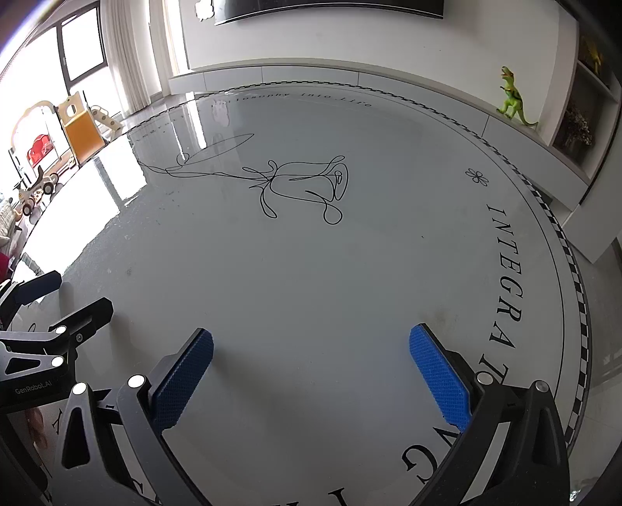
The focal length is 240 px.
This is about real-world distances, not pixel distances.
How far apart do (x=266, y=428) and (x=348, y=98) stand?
1.474ft

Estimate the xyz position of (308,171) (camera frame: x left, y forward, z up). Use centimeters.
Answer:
(0.2, 19.8, 8.0)

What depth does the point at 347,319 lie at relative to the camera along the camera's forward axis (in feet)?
0.394

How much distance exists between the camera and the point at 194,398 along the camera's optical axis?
0.308ft

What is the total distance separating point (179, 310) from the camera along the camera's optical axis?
0.122 metres

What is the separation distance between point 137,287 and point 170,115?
16.59 inches

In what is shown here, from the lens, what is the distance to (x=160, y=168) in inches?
8.67

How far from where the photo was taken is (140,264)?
141 mm

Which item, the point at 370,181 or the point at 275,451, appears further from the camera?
the point at 370,181

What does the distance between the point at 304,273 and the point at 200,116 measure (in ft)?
1.189

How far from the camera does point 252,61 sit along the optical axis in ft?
3.834

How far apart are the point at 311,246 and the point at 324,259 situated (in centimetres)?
1.2

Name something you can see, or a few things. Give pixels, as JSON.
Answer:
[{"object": "green toy dinosaur", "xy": [515, 103]}]

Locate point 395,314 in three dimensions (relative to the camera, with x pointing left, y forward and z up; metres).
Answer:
(-0.046, 0.121, -0.028)

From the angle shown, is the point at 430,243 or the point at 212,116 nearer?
the point at 430,243

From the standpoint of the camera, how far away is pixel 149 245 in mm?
152

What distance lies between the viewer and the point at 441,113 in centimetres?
32.8

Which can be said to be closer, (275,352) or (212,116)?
(275,352)
